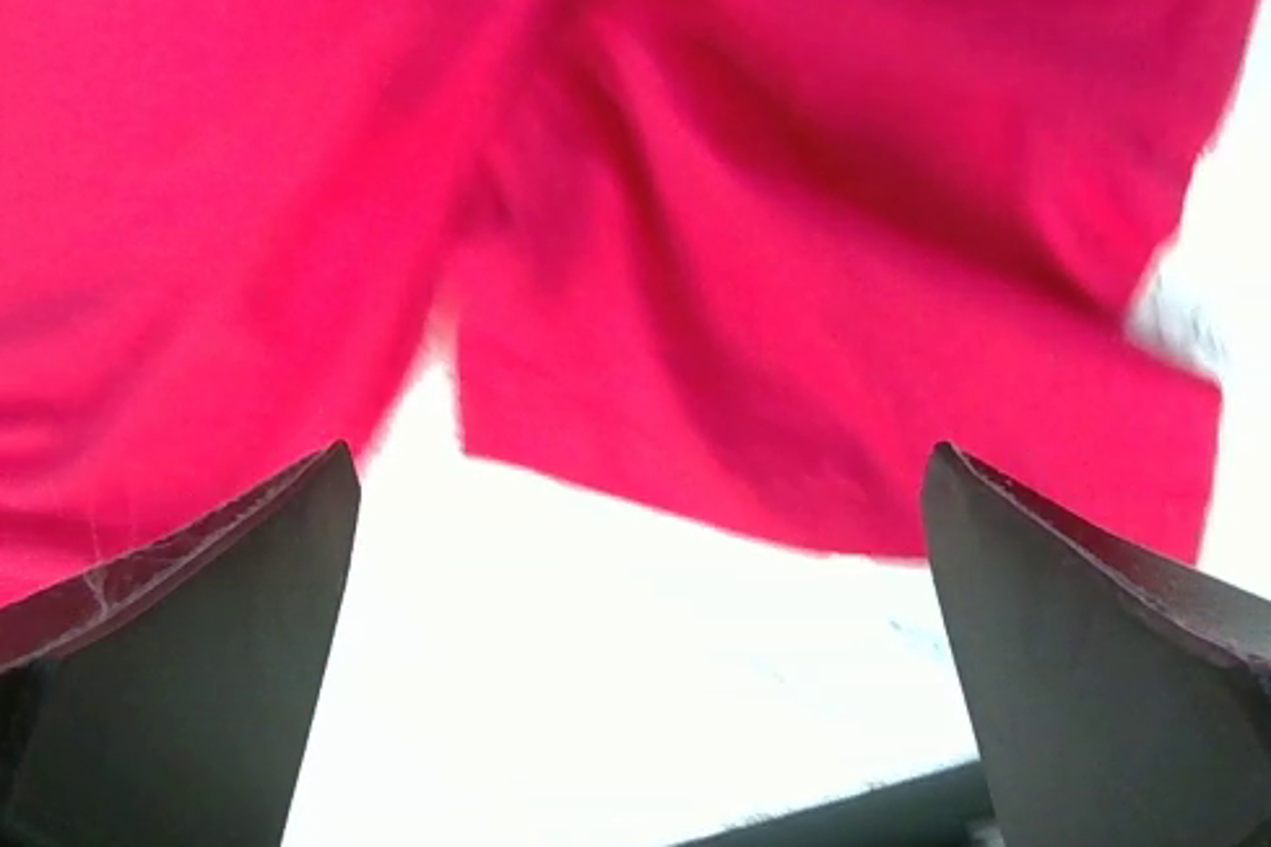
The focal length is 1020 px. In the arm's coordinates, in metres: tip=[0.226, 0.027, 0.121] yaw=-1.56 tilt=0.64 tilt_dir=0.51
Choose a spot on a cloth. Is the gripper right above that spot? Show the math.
Cloth: pixel (765, 58)
Going straight down, the gripper lands at: (795, 281)
Offset right in the picture ≈ -0.008 m
Offset up in the picture ≈ 0.054 m
Picture right, in the arm's axes = (cos(yaw), sin(yaw)) = (cos(-1.56), sin(-1.56)) = (0.011, -1.000)
Picture up, in the arm's axes = (-sin(yaw), cos(yaw)) = (1.000, 0.011)
Move = offset right * picture right + offset up * picture up = -0.008 * (0.011, -1.000) + 0.054 * (1.000, 0.011) = (0.054, 0.009) m
New position = tip + move = (0.226, 0.027) + (0.054, 0.009) = (0.280, 0.036) m
Distance to move = sqrt(0.054^2 + 0.009^2) = 0.055 m
Lined up (within 0.02 m)? 0.055 >= 0.02, so no
